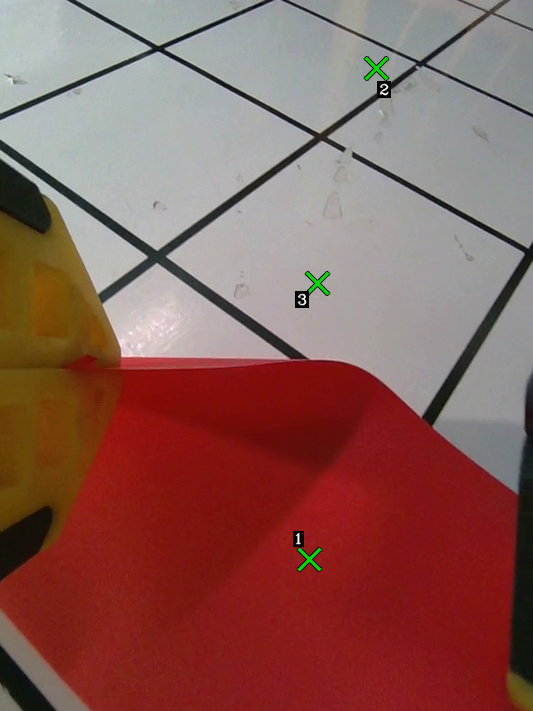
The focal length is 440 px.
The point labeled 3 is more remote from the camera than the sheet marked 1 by 5.2 centimeters.
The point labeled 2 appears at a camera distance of 23.4 centimeters.
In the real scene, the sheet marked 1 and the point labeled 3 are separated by 8.7 centimeters, point to point.
